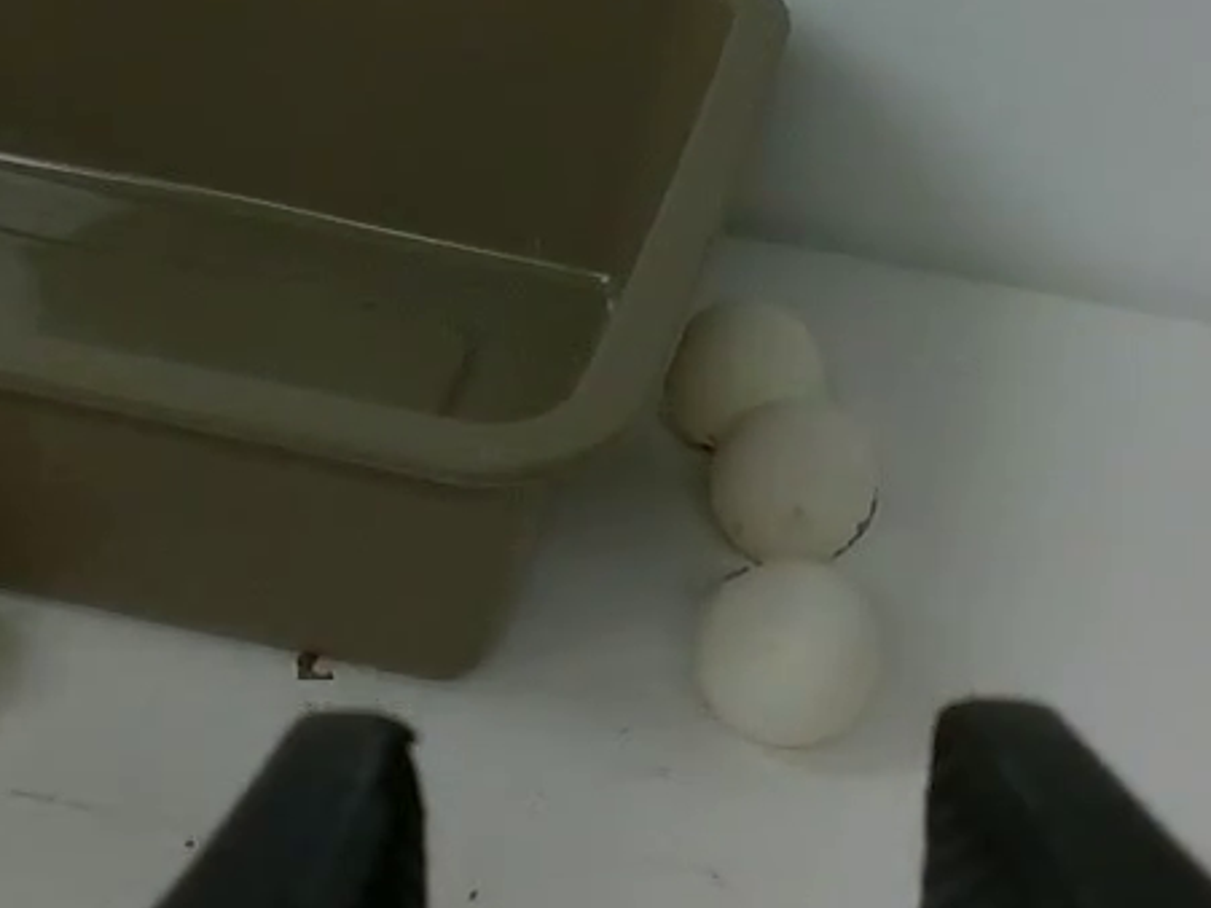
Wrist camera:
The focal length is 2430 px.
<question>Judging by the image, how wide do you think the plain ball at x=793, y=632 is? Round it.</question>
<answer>Around 4 cm across.</answer>
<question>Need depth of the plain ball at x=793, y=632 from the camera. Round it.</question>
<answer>51 cm or so.</answer>
